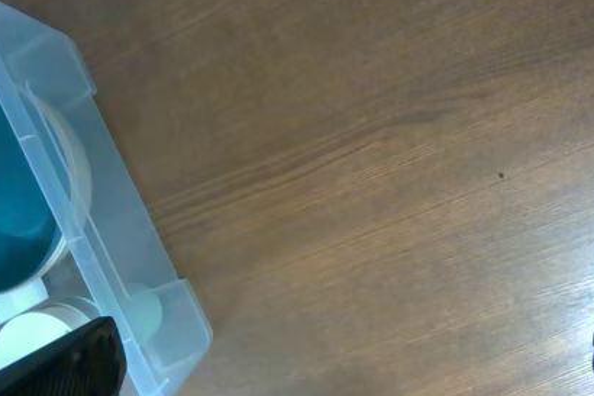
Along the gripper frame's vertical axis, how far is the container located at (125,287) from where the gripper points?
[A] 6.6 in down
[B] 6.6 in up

A

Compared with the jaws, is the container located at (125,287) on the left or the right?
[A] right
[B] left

B

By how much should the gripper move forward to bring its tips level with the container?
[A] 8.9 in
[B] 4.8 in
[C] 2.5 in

A

